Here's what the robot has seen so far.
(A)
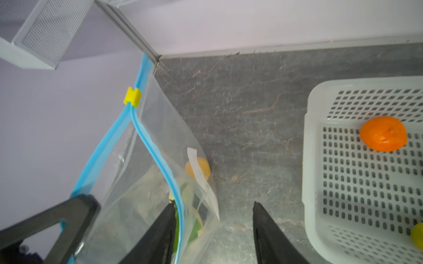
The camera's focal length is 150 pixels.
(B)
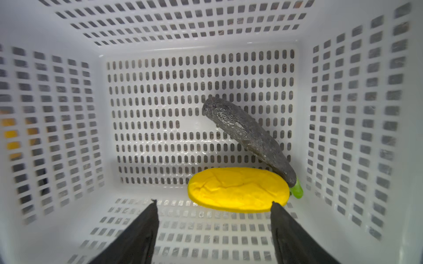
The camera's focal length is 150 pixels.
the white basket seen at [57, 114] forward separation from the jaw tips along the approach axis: 0.097 metres.
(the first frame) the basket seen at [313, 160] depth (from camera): 0.243 metres.
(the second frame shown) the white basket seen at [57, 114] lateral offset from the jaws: Left 0.177 metres.
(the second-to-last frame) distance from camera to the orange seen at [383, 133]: 0.267 metres.
